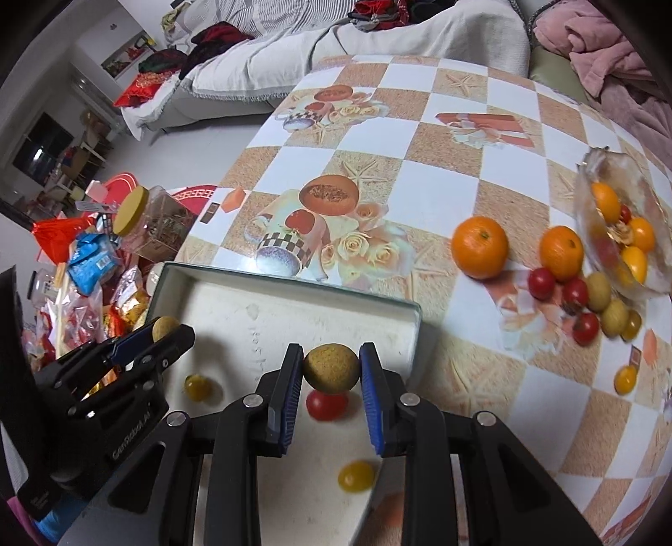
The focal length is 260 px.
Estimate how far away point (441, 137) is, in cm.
19.4
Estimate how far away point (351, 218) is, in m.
0.194
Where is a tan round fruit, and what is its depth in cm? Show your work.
Location: (332, 364)
Opposite edges: (331, 343), (331, 394)
Size in pixels = 394 - 343 = 51 px
True size ≈ 2.3 cm
Distance from the camera = focal length × true size / size in pixels = 260 × 2.3 / 51 = 11.7 cm
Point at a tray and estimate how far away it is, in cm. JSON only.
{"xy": [243, 317], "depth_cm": 18.9}
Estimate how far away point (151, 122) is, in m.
1.397
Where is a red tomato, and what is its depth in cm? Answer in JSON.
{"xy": [323, 406], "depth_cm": 13.6}
